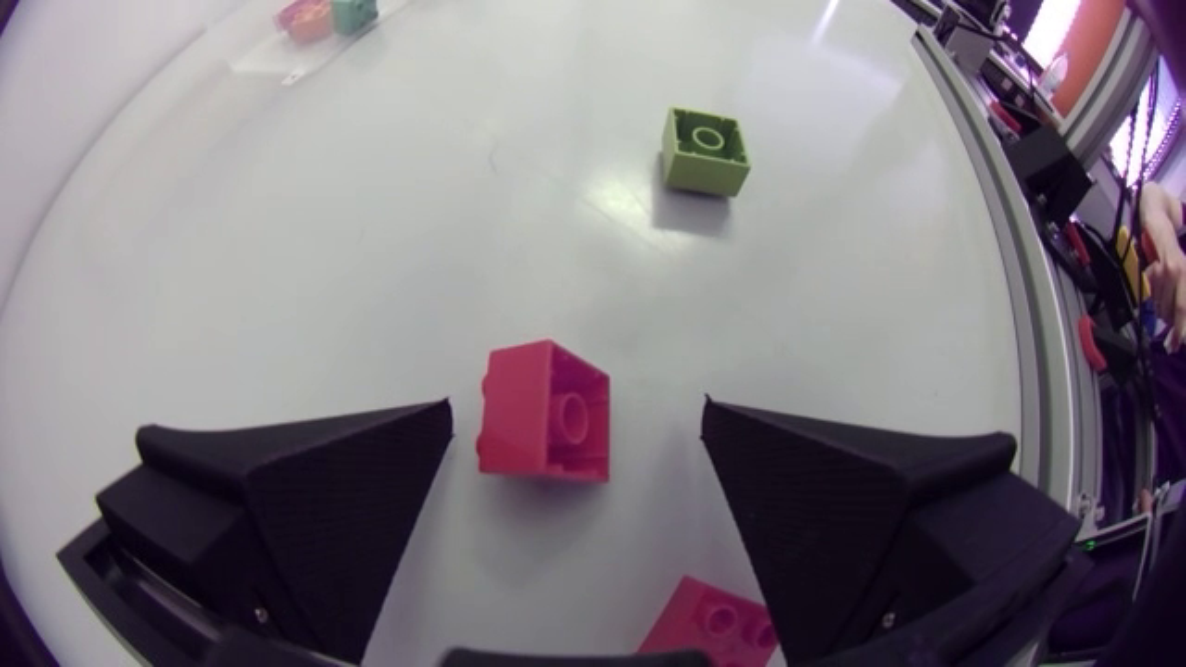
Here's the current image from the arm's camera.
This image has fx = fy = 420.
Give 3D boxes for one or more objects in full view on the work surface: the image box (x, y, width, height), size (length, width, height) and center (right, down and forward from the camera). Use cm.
- pink toy block: [476, 341, 134, 141], [3.1, 2.9, 3.8], [-1.1, 2.4, 10.7] cm

